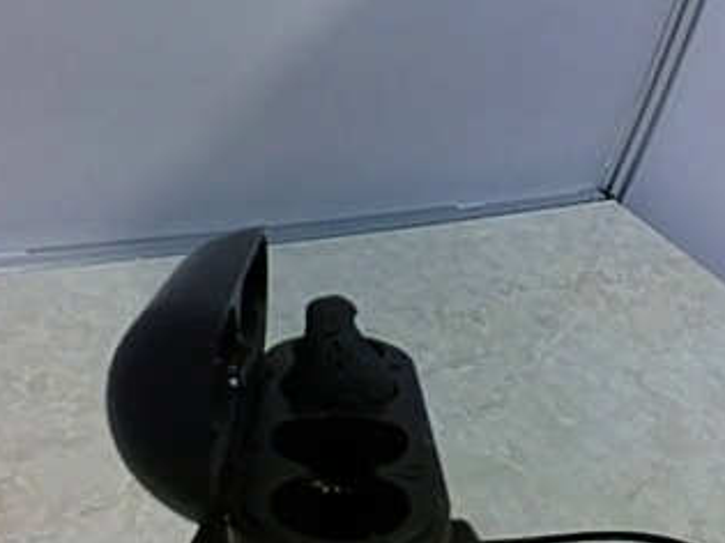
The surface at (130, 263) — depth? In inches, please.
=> 24.6 in.
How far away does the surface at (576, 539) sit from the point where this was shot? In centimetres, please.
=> 50.9 cm.
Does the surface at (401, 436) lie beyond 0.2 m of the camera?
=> No.
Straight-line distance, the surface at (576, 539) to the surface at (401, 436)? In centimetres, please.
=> 46.6 cm.
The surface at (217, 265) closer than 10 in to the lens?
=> Yes.
